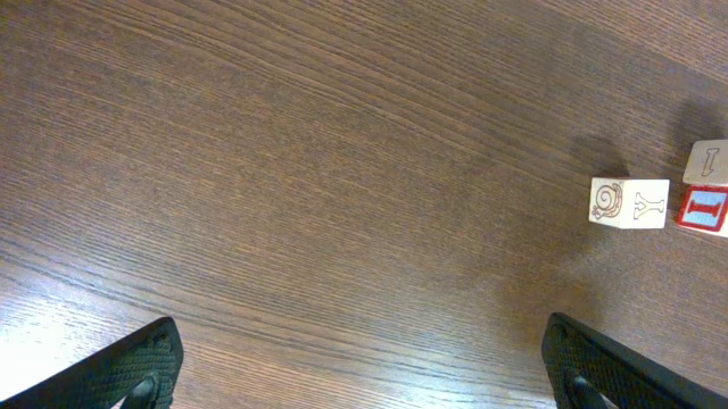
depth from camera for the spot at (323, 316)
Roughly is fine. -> roughly 0.25 m
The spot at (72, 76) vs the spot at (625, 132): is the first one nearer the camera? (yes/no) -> yes
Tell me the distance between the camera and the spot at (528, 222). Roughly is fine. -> roughly 0.25 m
